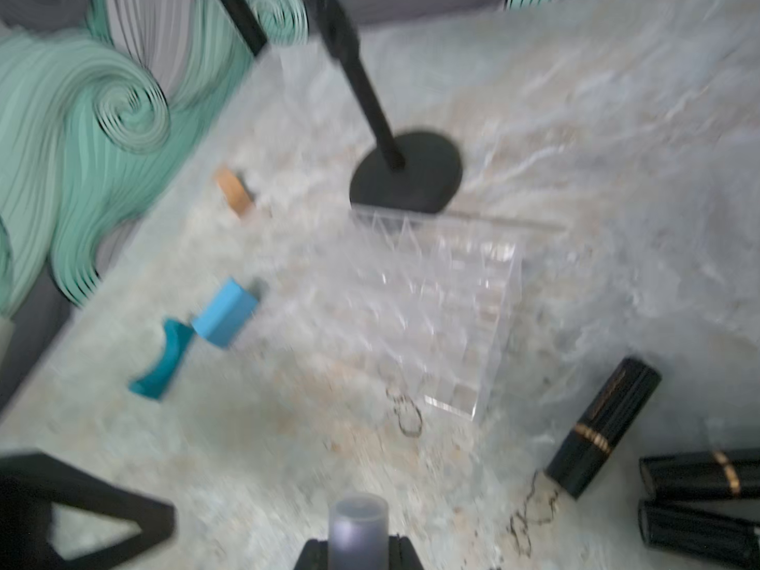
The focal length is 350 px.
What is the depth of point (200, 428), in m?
0.321
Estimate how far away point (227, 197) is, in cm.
39.2
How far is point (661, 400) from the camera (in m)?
0.194
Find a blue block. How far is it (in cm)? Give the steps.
Pixel: (231, 307)
Edges: (205, 339), (244, 289)
Span in the image = sqrt((244 - 205)**2 + (339 - 289)**2) = 63 px
Physical span ~ 5.5 cm
Distance from the camera = focal length * physical span / span in the image = 350 * 5.5 / 63 = 30.6 cm
